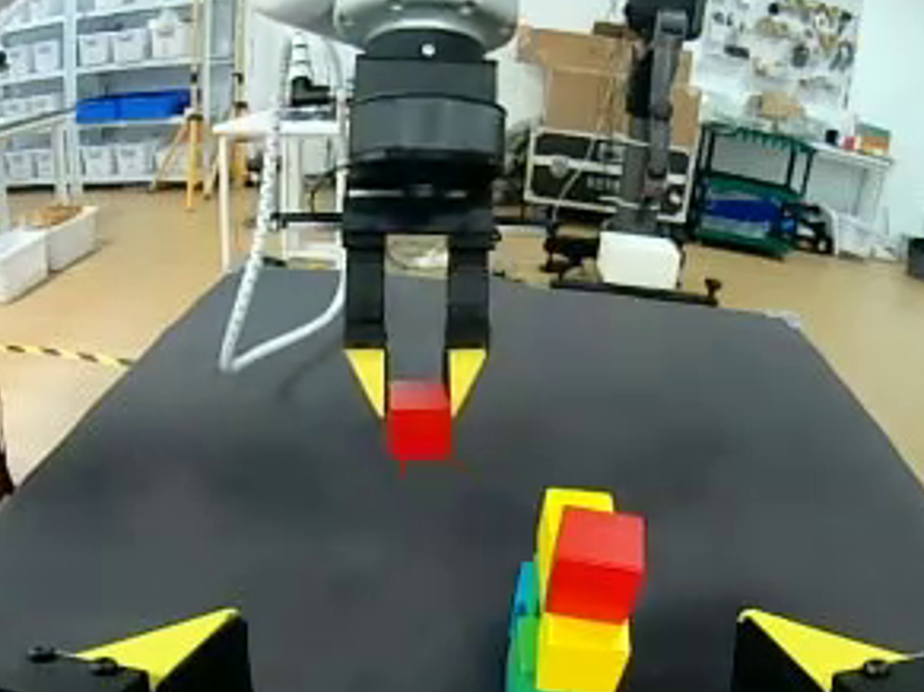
[request] How wide should I open the fingers to get around the red cube near (598, 553), in cm? Reply in plain English.
[reply] I'd put it at 3.0 centimetres.
